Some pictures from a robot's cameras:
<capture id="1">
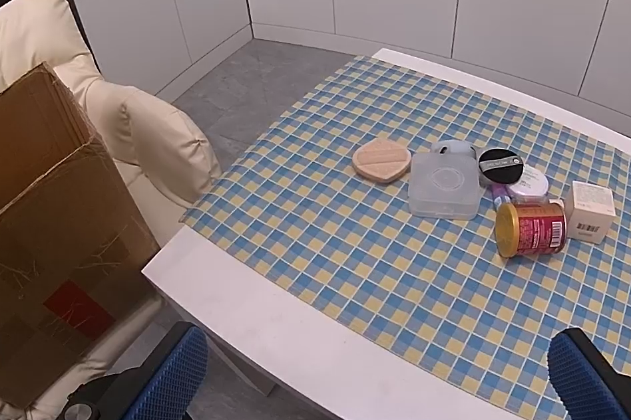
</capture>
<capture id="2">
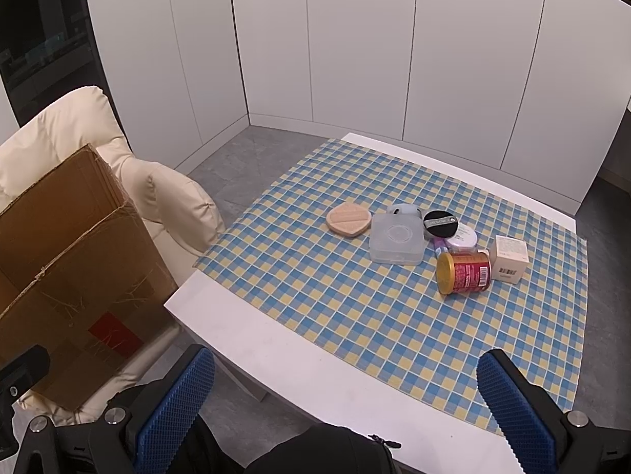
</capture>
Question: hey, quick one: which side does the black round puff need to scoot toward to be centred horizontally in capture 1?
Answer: left

